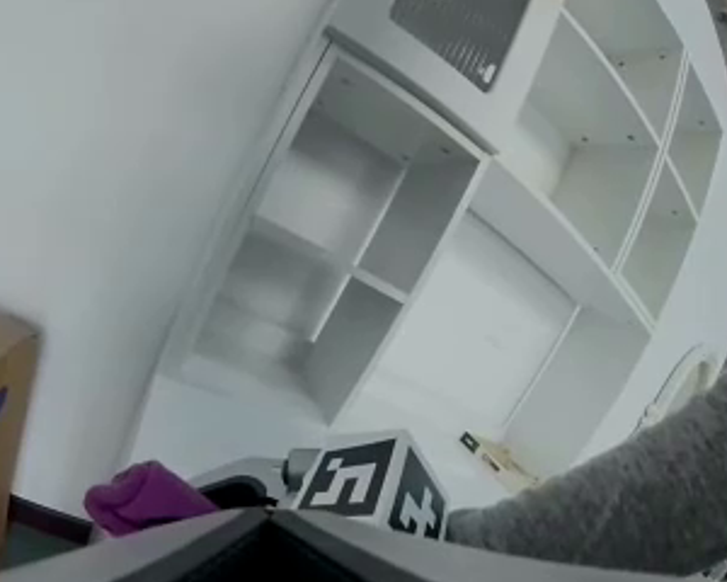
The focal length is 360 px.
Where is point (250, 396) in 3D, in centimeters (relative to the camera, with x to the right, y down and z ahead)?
(-16.6, 16.0, 51.6)

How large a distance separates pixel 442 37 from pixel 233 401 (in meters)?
0.594

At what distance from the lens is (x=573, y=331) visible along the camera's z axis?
1.058 m

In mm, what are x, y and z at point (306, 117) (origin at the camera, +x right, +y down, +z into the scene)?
(-96, -332, 667)

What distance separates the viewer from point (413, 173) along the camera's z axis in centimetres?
71.9

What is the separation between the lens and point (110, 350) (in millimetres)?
620

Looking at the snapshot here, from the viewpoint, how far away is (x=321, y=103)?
0.616m

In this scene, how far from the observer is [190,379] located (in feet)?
1.510

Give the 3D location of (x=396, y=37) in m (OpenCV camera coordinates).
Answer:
(0.056, -0.329, 0.445)

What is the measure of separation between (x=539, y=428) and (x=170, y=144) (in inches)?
45.39

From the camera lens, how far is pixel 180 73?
565mm

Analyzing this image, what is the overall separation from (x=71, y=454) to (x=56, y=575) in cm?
90.9

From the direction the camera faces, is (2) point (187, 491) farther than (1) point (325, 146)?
No

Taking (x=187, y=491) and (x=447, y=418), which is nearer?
(x=187, y=491)

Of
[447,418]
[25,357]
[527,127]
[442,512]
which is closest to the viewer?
[442,512]

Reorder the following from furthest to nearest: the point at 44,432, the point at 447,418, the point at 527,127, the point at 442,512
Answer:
the point at 447,418
the point at 527,127
the point at 44,432
the point at 442,512

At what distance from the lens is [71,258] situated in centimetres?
55.5

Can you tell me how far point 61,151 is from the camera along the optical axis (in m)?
0.509

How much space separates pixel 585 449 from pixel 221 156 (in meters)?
1.093

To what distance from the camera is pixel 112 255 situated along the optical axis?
0.586m

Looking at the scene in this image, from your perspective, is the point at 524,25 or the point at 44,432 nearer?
the point at 524,25

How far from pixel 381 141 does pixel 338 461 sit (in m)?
0.603

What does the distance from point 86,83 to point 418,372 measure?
3.133ft
